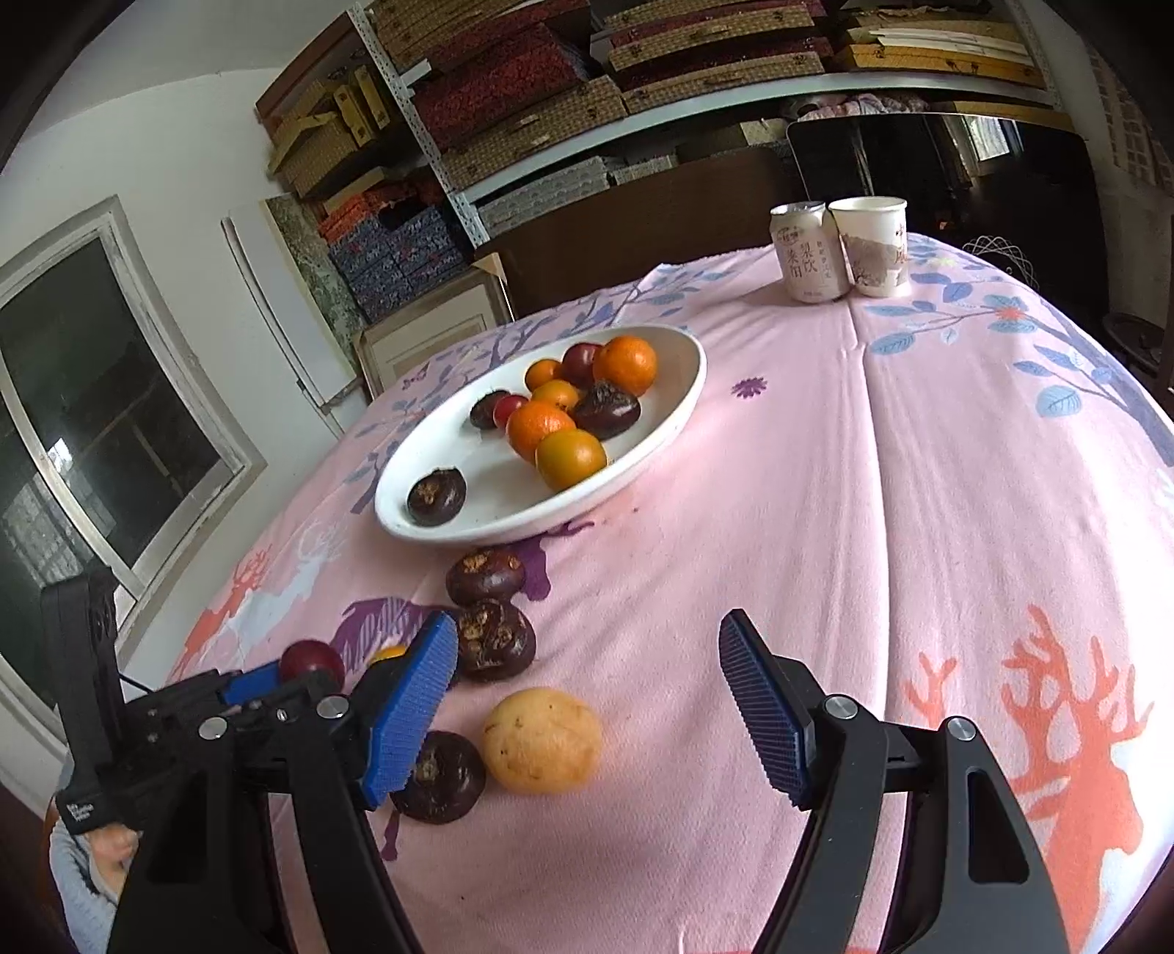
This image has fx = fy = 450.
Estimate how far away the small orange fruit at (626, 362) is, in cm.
31.0
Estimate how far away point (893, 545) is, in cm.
15.2
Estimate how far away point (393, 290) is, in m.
1.380
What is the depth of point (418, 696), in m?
0.087
